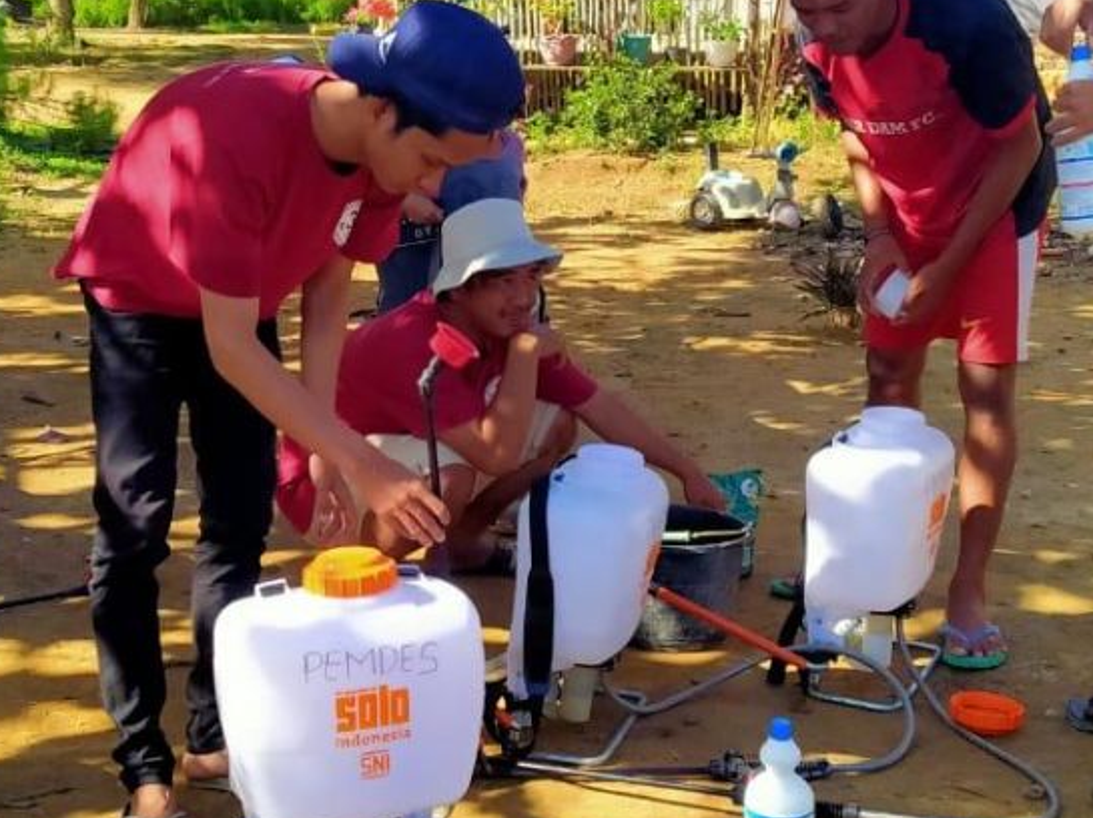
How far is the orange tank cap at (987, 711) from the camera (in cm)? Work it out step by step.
Endpoints: (948, 706), (1026, 717)
Actual size ≈ 15.8 cm
Size in the image = √((1026 - 948)² + (717 - 706)²) = 79 px
Focal length ≈ 1750 px
Depth = focal length × actual size / size in the image = 1750 × 15.8 / 79 = 350.0 cm
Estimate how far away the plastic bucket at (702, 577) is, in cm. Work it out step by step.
Endpoints: (713, 511), (677, 651)
Actual size ≈ 32.5 cm
Size in the image = √((713 - 677)² + (651 - 511)²) = 145 px
Depth = focal length × actual size / size in the image = 1750 × 32.5 / 145 = 392.2 cm
